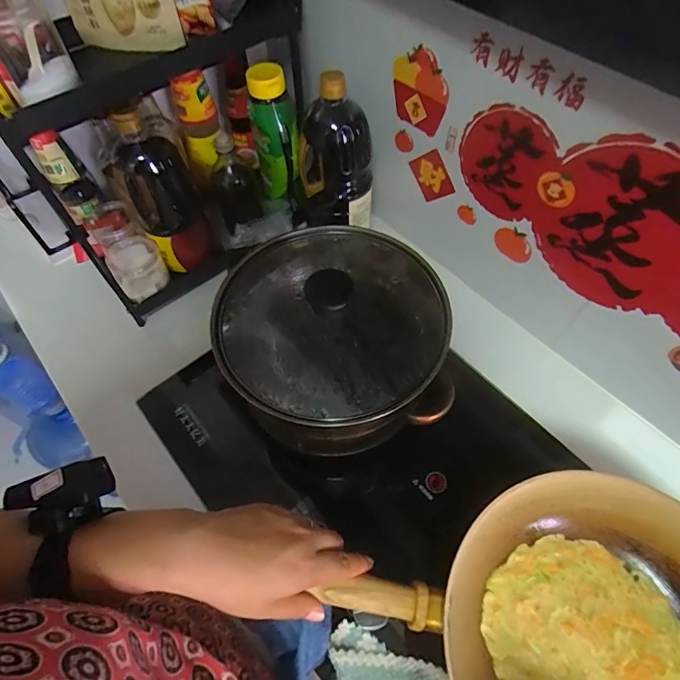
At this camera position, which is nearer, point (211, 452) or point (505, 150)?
point (505, 150)

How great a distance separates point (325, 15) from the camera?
63.6 cm

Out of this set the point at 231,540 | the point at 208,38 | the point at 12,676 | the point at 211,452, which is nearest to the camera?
the point at 12,676

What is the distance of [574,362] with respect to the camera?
65.4 cm

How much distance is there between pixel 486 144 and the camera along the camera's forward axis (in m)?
0.545

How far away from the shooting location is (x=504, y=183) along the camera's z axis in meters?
0.557

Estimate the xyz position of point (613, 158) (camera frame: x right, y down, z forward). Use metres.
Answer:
(0.275, -0.182, 0.439)

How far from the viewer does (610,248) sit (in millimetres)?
499

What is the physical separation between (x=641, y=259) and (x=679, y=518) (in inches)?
10.42

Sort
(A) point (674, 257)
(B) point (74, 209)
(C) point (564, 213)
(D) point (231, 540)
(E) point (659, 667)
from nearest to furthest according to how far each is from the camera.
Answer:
(D) point (231, 540), (E) point (659, 667), (A) point (674, 257), (C) point (564, 213), (B) point (74, 209)

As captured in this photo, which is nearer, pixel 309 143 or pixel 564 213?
pixel 564 213

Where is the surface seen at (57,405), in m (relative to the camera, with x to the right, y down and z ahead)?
(-0.629, 0.146, 0.973)

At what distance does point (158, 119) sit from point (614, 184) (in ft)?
2.015

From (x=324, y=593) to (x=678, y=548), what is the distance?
343mm

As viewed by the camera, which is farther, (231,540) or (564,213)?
(564,213)

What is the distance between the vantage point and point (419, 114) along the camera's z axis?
0.603 meters

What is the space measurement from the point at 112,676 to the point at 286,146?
651mm

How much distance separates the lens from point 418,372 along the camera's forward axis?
0.455 metres

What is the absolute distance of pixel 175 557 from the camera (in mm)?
305

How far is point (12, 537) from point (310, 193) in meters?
0.559

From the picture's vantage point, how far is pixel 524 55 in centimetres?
44.9

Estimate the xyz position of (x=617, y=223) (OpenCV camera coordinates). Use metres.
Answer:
(0.302, -0.126, 0.476)

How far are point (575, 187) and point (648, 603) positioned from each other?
432 mm
